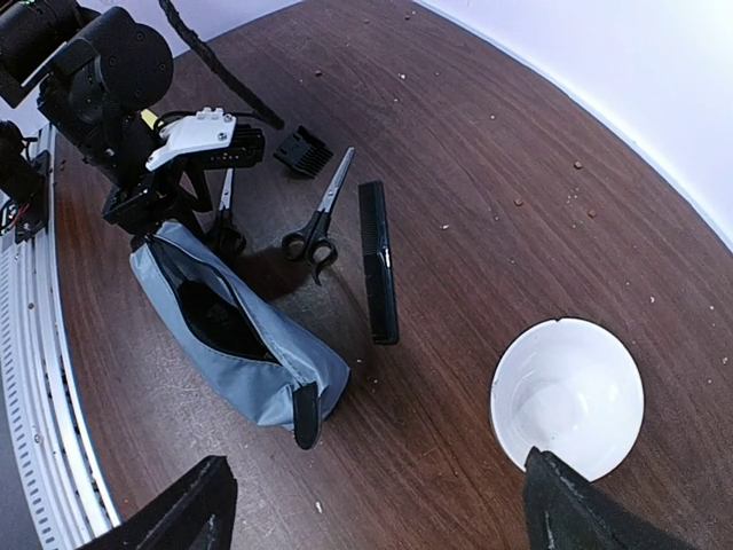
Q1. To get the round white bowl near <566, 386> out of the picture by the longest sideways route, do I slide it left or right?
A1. Left

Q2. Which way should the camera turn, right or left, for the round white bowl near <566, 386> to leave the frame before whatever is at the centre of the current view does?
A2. Left

